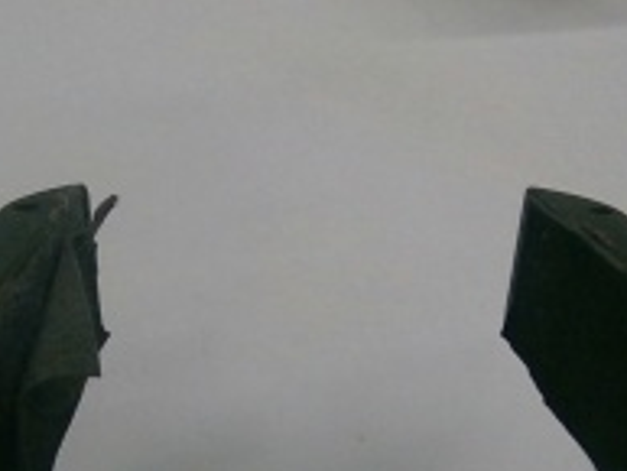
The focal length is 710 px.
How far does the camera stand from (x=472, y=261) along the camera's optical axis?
20.0 cm

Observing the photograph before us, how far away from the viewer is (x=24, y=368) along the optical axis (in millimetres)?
80

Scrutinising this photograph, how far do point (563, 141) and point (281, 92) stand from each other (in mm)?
100

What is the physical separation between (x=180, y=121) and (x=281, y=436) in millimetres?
115

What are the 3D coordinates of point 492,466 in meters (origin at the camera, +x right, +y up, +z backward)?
(0.038, -0.050, -0.152)

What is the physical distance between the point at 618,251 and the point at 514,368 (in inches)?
3.53

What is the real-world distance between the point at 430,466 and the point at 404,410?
0.014 meters

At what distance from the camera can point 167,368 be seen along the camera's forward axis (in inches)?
6.09

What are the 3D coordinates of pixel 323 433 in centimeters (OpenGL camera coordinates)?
(0.2, -4.3, -15.0)

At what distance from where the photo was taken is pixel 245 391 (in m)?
0.154

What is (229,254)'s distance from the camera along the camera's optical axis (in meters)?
0.184

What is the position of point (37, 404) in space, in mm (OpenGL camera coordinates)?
(-34, -21, -83)

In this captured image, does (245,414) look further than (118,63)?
No

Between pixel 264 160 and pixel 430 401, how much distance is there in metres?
0.092

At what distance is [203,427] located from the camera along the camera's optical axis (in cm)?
14.6

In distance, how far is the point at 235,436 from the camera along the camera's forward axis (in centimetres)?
14.6

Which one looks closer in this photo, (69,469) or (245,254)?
(69,469)

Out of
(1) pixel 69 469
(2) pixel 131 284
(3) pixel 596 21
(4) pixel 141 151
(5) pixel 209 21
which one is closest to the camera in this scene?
(1) pixel 69 469

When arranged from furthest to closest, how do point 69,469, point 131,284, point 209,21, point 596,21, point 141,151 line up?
point 596,21 > point 209,21 > point 141,151 > point 131,284 > point 69,469

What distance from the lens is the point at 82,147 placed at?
20.6cm

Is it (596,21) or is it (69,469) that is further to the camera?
(596,21)

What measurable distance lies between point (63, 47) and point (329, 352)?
15.1 cm

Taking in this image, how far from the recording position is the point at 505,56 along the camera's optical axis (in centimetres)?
29.4
